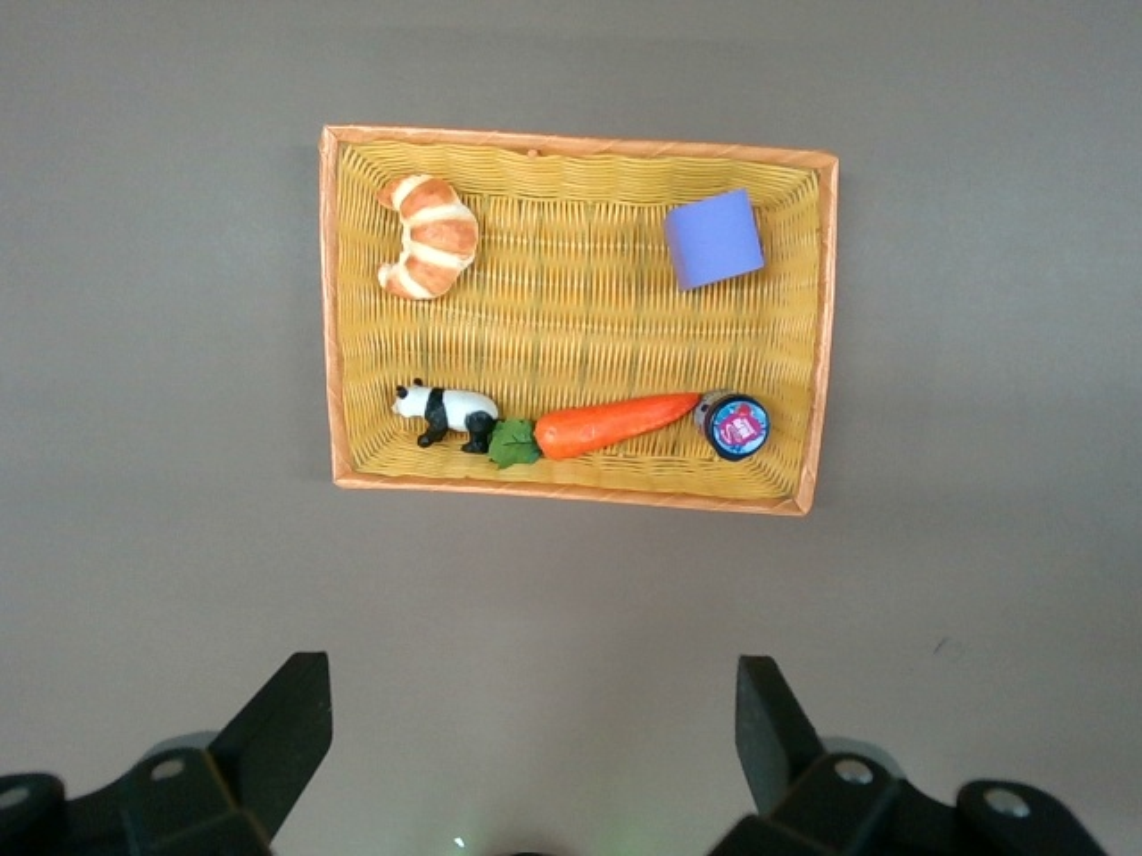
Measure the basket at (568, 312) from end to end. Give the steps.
Real span ≈ 39.7 cm
Opposite edges: (324, 306), (830, 333)
Span in pixels = sqrt((830 - 324)^2 + (333 - 306)^2) = 507 px
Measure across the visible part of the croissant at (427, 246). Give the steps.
Real span ≈ 9.6 cm
Opposite edges: (426, 175), (429, 298)
Span in pixels = sqrt((429 - 426)^2 + (298 - 175)^2) = 123 px
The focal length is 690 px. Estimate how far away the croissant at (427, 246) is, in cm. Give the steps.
Distance from the camera = focal length * real span / span in pixels = 690 * 9.6 / 123 = 53.9 cm
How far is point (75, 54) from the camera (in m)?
0.579
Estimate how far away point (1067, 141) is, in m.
0.572
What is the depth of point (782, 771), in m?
0.116
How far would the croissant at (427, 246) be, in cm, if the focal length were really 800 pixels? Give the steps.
Distance from the camera = focal length * real span / span in pixels = 800 * 9.6 / 123 = 62.4 cm
